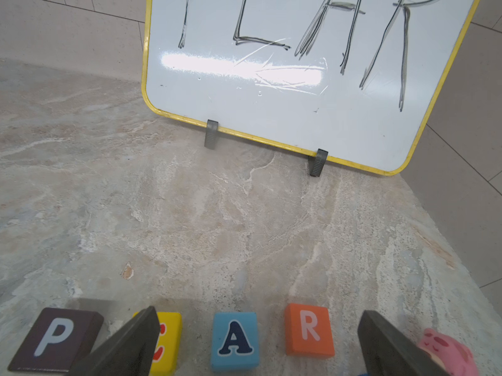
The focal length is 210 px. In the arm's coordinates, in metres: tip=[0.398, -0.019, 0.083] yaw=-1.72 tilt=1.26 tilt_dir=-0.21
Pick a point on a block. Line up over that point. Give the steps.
Block: pixel (234, 340)
Where the gripper would land: (243, 350)
Error right in the picture ≈ -0.006 m
Error up in the picture ≈ 0.004 m
Picture right, in the arm's axes = (cos(yaw), sin(yaw)) = (cos(-1.72), sin(-1.72)) = (-0.149, -0.989)
Picture up, in the arm's axes = (-sin(yaw), cos(yaw)) = (0.989, -0.149)
Move = error right × picture right + error up × picture up = -0.006 × (-0.149, -0.989) + 0.004 × (0.989, -0.149) = (0.005, 0.005) m
Target = tip + move = (0.398, -0.019) + (0.005, 0.005) = (0.403, -0.014) m
Distance to move = √(0.005² + 0.005²) = 0.007 m
Lined up already (within 0.02 m)? 0.007 < 0.02, so yes
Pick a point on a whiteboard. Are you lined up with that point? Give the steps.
Whiteboard: pixel (291, 81)
Where the gripper would land: (243, 350)
Error right in the picture ≈ 0.035 m
Error up in the picture ≈ 0.243 m
Picture right, in the arm's axes = (cos(yaw), sin(yaw)) = (cos(-1.72), sin(-1.72)) = (-0.149, -0.989)
Picture up, in the arm's axes = (-sin(yaw), cos(yaw)) = (0.989, -0.149)
Move = error right × picture right + error up × picture up = 0.035 × (-0.149, -0.989) + 0.243 × (0.989, -0.149) = (0.235, -0.071) m
Target = tip + move = (0.398, -0.019) + (0.235, -0.071) = (0.633, -0.090) m
Distance to move = √(0.235² + (-0.071)²) = 0.245 m
Lined up (within 0.02 m)? 0.245 ≥ 0.02, so no
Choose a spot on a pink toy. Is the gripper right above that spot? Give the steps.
Pink toy: pixel (447, 352)
Where the gripper would land: (243, 350)
Error right in the picture ≈ 0.137 m
Error up in the picture ≈ 0.002 m
Picture right, in the arm's axes = (cos(yaw), sin(yaw)) = (cos(-1.72), sin(-1.72)) = (-0.149, -0.989)
Picture up, in the arm's axes = (-sin(yaw), cos(yaw)) = (0.989, -0.149)
Move = error right × picture right + error up × picture up = 0.137 × (-0.149, -0.989) + 0.002 × (0.989, -0.149) = (-0.018, -0.136) m
Target = tip + move = (0.398, -0.019) + (-0.018, -0.136) = (0.380, -0.155) m
Distance to move = √((-0.018)² + (-0.136)²) = 0.137 m
Lined up (within 0.02 m)? 0.137 ≥ 0.02, so no
